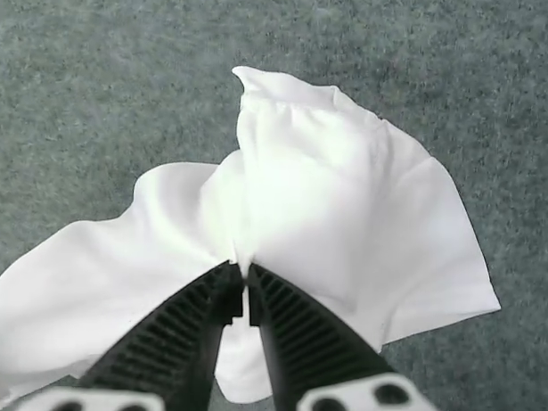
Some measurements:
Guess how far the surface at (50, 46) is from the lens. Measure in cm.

approximately 27.3cm

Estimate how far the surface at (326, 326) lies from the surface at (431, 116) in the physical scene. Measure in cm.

approximately 18.9cm

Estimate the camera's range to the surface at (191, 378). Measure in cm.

approximately 8.5cm

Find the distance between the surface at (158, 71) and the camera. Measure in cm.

approximately 26.6cm

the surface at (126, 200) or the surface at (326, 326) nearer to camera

the surface at (326, 326)

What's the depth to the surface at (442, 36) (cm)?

approximately 24.4cm

